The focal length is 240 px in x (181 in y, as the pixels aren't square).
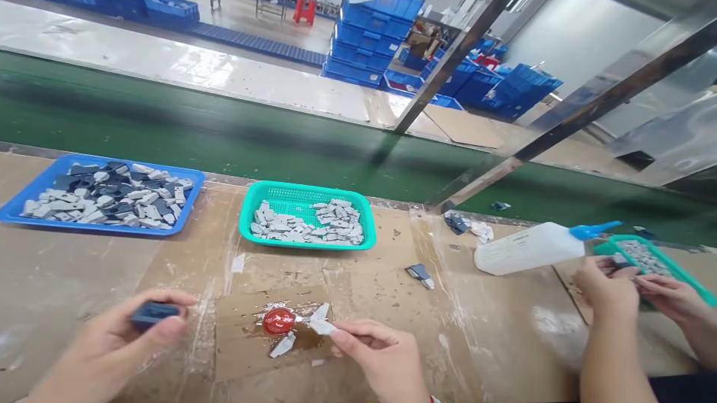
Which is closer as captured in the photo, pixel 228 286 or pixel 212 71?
pixel 228 286

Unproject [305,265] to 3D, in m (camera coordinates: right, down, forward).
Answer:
(-0.085, 0.136, 0.366)

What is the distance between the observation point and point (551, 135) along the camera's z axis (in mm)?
408

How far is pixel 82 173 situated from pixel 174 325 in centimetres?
39.9

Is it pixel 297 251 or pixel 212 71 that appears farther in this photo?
pixel 212 71

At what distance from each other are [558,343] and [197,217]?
0.681 m

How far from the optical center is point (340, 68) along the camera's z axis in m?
1.818

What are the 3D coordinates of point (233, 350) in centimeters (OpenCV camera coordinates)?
(-14.7, 23.6, 24.5)

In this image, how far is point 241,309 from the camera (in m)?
0.278

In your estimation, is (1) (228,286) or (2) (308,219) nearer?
(1) (228,286)

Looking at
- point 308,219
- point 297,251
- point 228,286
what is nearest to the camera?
point 228,286

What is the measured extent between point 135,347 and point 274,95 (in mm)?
856

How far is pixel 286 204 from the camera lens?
43.1 centimetres

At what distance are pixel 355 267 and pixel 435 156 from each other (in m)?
0.602

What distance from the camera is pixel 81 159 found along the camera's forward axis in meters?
0.332

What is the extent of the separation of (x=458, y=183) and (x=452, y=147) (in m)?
0.469

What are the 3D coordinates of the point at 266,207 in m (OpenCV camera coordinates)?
(-0.162, 0.014, 0.400)

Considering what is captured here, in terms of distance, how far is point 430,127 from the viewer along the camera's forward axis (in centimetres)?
100.6

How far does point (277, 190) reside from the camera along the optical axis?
41.5 cm

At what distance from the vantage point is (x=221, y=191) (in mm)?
407

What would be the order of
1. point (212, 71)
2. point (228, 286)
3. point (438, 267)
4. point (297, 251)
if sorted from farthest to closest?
point (212, 71) → point (438, 267) → point (297, 251) → point (228, 286)

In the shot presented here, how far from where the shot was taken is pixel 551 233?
439 millimetres

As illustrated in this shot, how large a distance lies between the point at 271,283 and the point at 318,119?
0.645 m
